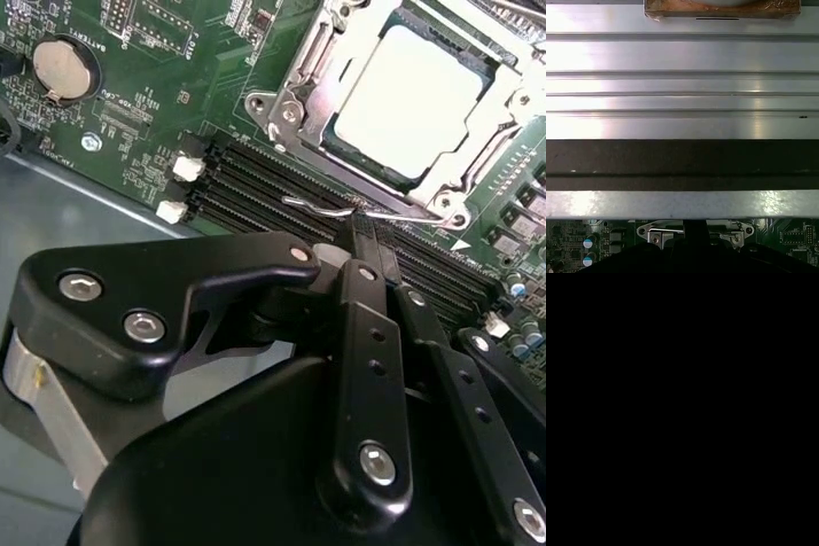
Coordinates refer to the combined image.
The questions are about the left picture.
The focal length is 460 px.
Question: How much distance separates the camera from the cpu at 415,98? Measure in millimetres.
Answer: Maybe 159 mm.

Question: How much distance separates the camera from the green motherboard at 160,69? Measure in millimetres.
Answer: Maybe 165 mm.

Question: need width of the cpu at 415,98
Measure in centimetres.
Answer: The cpu at 415,98: about 4.4 cm.

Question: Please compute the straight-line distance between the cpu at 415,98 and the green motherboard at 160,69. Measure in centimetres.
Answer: I get 9.3 cm.

